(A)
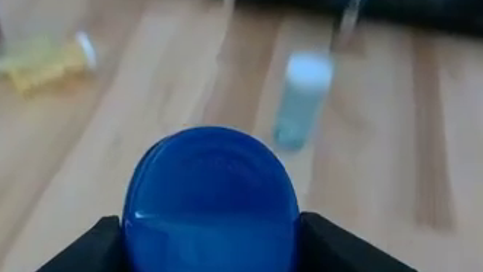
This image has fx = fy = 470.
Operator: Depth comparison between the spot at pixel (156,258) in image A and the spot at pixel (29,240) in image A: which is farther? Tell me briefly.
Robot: the spot at pixel (29,240) in image A
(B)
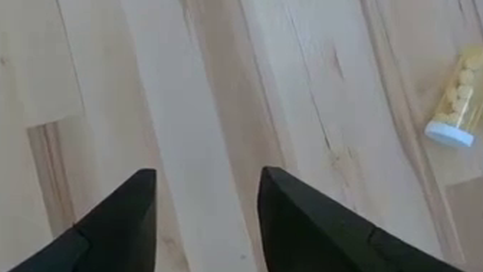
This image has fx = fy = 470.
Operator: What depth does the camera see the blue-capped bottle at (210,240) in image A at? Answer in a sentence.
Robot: The blue-capped bottle at (210,240) in image A sits about 3.8 inches away.
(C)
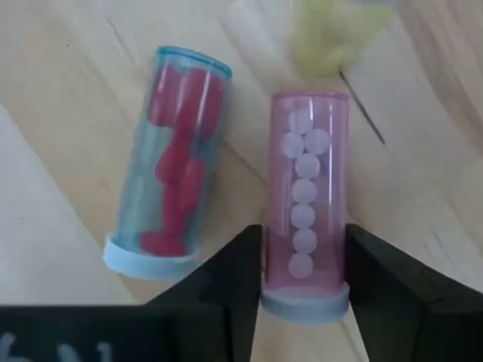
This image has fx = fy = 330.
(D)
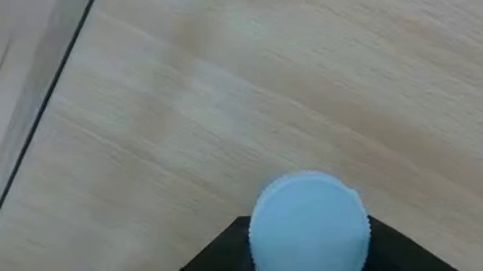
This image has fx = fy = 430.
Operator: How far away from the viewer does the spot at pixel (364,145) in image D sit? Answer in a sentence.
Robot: It's roughly 6.2 inches from the lens.
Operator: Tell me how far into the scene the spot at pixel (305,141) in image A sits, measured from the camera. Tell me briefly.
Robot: Close to 13.0 inches.
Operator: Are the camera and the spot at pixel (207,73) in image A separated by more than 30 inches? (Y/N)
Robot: N
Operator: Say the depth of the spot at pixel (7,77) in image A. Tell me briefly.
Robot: Close to 13.4 inches.
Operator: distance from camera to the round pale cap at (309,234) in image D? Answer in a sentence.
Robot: The camera is 3.5 inches from the round pale cap at (309,234) in image D.
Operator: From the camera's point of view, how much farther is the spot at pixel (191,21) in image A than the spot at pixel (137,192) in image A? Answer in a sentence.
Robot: The spot at pixel (191,21) in image A is farther by 12.7 inches.
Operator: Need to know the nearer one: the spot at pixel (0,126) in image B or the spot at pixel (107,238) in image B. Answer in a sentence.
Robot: Pretty sure it's the spot at pixel (107,238) in image B.
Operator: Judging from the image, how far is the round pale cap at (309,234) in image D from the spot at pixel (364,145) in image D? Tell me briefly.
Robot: Somewhere around 3.1 inches.
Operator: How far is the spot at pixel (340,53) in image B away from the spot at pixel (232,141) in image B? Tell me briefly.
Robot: About 3.7 inches.
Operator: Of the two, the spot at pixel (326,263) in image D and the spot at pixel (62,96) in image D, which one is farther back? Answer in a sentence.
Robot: The more distant is the spot at pixel (62,96) in image D.
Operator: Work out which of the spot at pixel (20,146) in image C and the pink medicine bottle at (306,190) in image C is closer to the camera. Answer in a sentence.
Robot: I'd say the pink medicine bottle at (306,190) in image C.
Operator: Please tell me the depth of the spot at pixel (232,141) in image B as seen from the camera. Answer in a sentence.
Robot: The depth is 12.6 inches.
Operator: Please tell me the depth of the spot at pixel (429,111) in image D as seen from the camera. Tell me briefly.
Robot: 6.1 inches or so.
